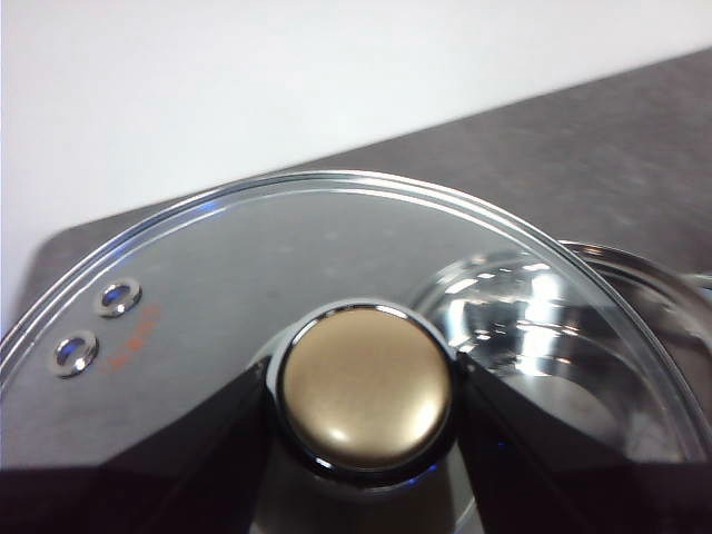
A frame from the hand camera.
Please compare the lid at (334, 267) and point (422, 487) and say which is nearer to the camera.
Point (422, 487)
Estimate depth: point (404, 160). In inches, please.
About 31.8 in
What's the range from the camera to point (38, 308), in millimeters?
About 177 mm
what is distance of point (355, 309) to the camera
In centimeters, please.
About 11.8 cm
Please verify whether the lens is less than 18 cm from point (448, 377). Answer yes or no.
Yes
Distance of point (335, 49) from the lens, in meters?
About 0.742 m
